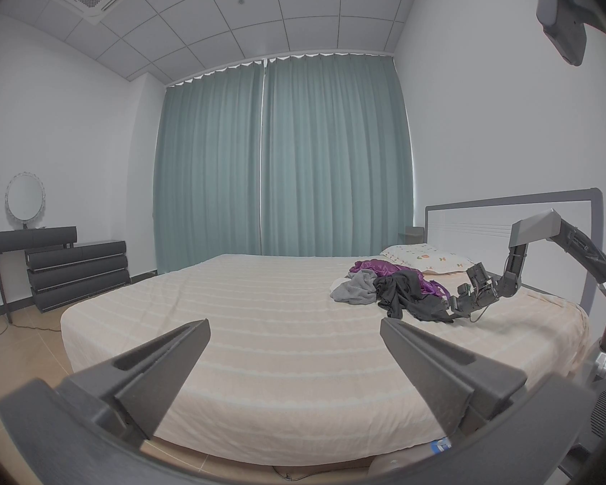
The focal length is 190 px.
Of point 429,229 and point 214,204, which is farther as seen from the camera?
point 214,204

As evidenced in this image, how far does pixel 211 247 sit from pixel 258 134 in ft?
4.751

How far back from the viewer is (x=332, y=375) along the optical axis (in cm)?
35.2

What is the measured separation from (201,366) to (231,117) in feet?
8.038

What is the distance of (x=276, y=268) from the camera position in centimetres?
126.7

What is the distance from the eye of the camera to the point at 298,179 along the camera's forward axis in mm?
1915

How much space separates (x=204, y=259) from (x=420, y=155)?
8.869 ft

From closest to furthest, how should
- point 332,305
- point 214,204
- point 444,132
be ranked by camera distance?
point 332,305 < point 444,132 < point 214,204

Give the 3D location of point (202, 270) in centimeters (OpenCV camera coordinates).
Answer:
(-65.9, 19.3, 113.0)

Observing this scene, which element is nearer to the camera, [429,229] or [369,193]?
[429,229]

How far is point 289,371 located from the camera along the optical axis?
366 millimetres

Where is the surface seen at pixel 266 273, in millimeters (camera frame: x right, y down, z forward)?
(-221, 192, 1117)

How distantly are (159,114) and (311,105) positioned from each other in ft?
7.364

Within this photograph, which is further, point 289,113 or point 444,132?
point 289,113

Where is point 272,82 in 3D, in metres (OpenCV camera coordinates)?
(-0.363, -1.962, 1.795)

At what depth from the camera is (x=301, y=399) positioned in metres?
0.292

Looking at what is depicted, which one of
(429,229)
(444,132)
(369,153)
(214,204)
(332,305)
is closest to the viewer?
(332,305)

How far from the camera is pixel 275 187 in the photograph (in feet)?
6.375

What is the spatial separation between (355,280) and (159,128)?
3182 mm

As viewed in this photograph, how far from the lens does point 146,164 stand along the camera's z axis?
1914 mm

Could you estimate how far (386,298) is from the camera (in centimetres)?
66.1

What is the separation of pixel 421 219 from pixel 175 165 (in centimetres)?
301.0

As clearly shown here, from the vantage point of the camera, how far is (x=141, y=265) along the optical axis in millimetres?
1953
